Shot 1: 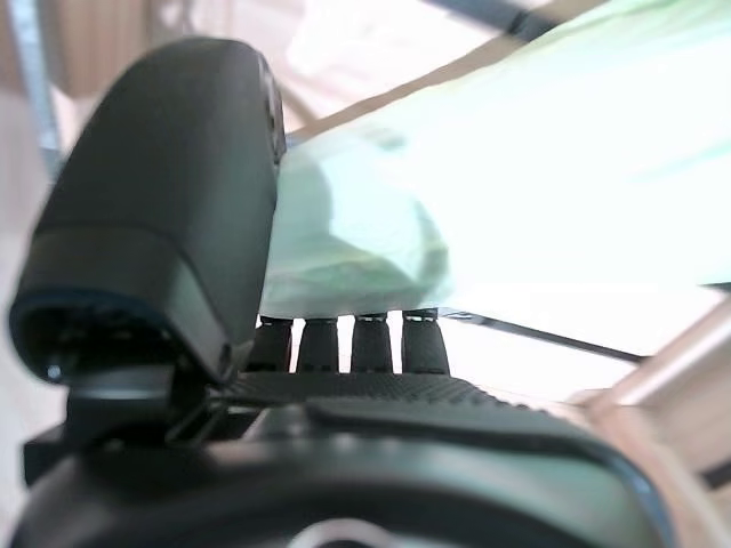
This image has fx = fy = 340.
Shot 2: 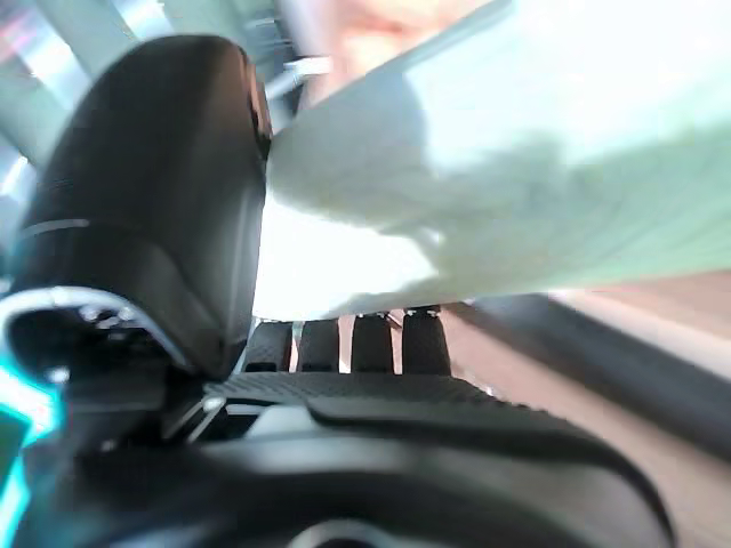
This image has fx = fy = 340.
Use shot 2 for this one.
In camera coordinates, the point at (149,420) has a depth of 4.9 cm.
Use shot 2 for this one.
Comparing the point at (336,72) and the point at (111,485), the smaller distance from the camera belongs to the point at (111,485).
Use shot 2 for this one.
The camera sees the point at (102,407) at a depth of 4.9 cm.
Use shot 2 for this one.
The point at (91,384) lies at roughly 5.1 cm from the camera.
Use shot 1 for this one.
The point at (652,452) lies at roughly 22.4 cm from the camera.
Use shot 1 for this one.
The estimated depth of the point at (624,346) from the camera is 22.6 cm.
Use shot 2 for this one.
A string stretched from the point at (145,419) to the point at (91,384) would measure 1.0 cm.
